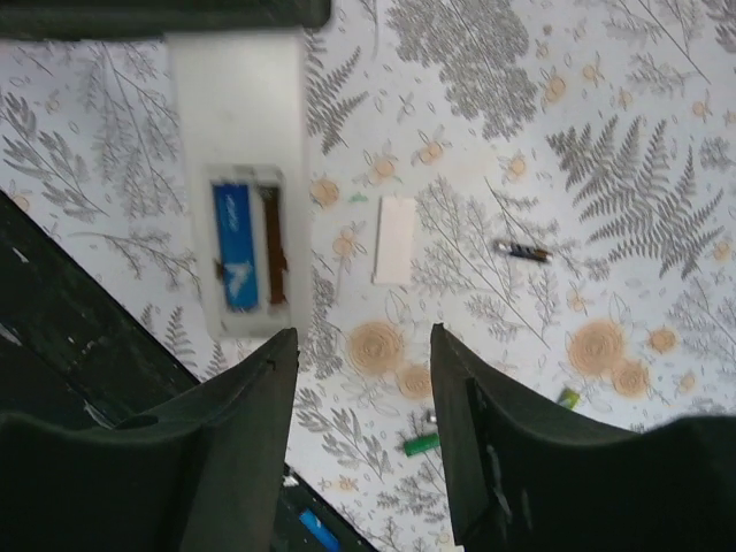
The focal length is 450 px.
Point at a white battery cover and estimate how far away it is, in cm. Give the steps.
Location: (396, 238)
Edges: (391, 284), (398, 198)
Apparent span = √((398 - 391)² + (284 - 198)²) = 86 px
Real span ≈ 6.0 cm
Distance from the camera = focal length × real span / apparent span = 450 × 6.0 / 86 = 31.4 cm
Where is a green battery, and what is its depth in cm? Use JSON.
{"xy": [420, 443], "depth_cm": 34.0}
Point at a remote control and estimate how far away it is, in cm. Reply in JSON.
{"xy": [236, 127], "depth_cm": 12.6}
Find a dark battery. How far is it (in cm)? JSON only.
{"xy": [523, 252], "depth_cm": 31.8}
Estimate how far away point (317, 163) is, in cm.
30.2
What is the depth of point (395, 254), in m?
0.32
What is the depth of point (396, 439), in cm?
34.4
